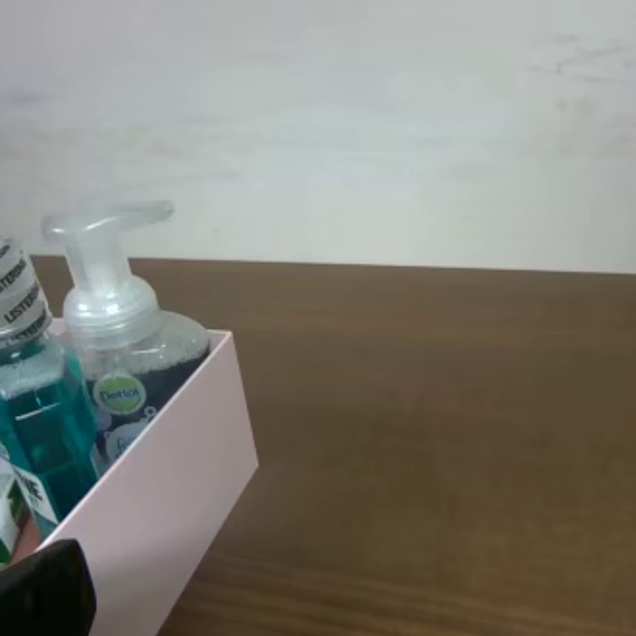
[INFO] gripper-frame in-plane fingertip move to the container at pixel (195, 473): 97mm to the left, then 114mm down
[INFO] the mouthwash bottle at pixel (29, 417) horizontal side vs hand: left
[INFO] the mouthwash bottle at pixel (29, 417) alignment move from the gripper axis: 127mm to the left, then 43mm down
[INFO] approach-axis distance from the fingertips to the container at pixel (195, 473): 181mm
